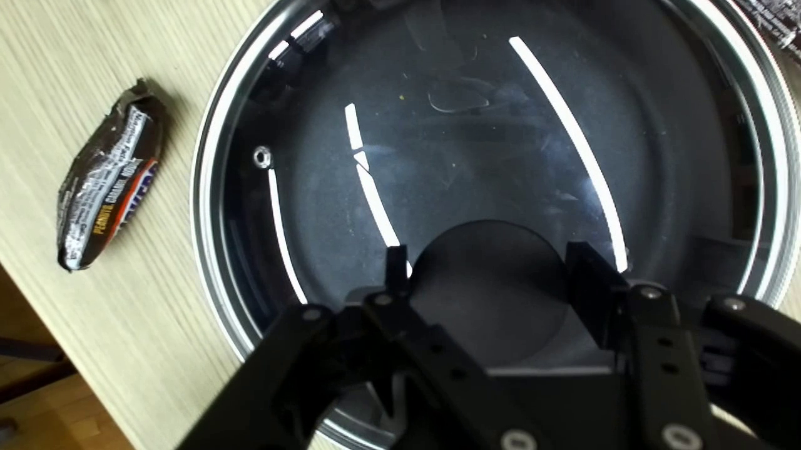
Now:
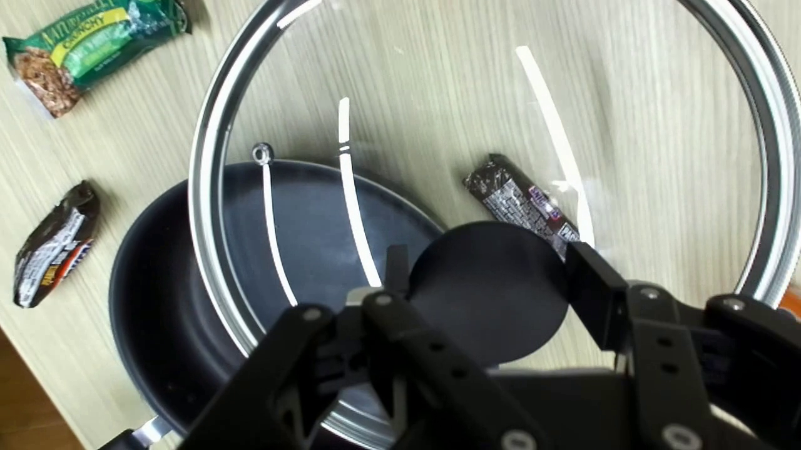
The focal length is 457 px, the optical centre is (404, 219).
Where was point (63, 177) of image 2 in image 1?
[112, 83]
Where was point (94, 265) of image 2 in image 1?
[158, 207]
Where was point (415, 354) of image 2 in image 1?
on the gripper
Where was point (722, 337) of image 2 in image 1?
on the gripper
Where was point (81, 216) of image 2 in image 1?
[142, 116]
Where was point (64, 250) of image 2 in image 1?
[120, 177]
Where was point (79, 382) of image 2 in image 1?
[145, 383]
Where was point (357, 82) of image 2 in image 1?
out of view
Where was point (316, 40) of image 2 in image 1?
out of view
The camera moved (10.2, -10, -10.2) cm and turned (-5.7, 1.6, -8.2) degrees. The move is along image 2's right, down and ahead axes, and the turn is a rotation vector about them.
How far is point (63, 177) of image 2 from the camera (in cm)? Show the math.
Same point in image 1: (112, 83)
Lens distortion: small
Corrected for the turn = (112, 83) rotated by (5.7, -1.6, 8.2) degrees = (109, -15)
Disparity in y = -15 − 177 = -192 px
Pixels from centre = -15 − 219 = -234 px
Depth = (focal length × move down − pixels from centre × move ahead) / disparity = (457 × (-10) − (-234) × (-10.2)) / (-192) = (-4570 − 2386.8) / (-192) = -6956.8 / (-192) = 36.2 cm
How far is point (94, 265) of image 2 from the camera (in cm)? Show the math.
Same point in image 1: (158, 207)
Lens distortion: small
Corrected for the turn = (158, 207) rotated by (5.7, -1.6, 8.2) degrees = (146, 124)
Disparity in y = 124 − 265 = -141 px
Pixels from centre = 124 − 219 = -95 px
Depth = (focal length × move down − pixels from centre × move ahead) / disparity = (457 × (-10) − (-95) × (-10.2)) / (-141) = (-4570 − 969) / (-141) = -5539 / (-141) = 39.3 cm
